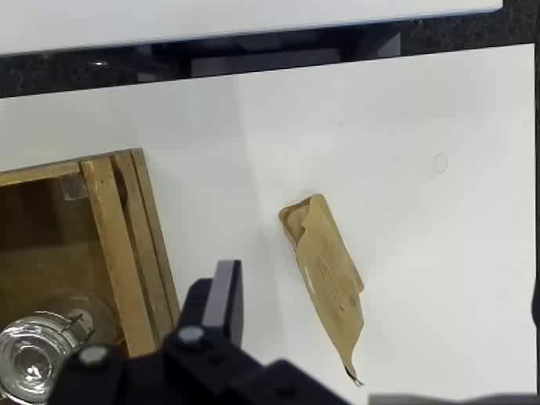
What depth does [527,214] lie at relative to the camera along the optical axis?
0.585 meters

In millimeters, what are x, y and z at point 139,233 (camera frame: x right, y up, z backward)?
(-134, -32, -555)

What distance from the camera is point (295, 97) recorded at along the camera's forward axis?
0.585m

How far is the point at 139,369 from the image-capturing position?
0.377 ft

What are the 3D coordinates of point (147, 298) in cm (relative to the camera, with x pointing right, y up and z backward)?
(-12.3, -9.7, -54.3)

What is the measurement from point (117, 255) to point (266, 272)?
0.617 feet

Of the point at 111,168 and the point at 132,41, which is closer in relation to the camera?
the point at 111,168

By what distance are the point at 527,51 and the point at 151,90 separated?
40.2 cm

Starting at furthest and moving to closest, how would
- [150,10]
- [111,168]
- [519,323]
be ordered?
1. [519,323]
2. [150,10]
3. [111,168]

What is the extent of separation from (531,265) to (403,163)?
18.5cm

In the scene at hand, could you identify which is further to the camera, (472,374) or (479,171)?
(472,374)

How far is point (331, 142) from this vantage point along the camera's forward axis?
0.590 m

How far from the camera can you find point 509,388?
622 millimetres

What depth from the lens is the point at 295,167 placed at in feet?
1.960

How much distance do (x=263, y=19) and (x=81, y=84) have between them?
3.117 feet

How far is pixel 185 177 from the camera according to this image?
0.610 meters

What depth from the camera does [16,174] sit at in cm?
48.0

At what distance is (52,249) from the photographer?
635 mm

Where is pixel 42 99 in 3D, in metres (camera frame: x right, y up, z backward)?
(-0.255, 0.116, -0.610)

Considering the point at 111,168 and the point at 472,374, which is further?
the point at 472,374

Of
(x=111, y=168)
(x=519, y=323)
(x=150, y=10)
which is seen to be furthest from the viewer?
(x=519, y=323)

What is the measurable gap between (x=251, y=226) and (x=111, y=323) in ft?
0.658

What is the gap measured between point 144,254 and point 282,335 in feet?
0.632
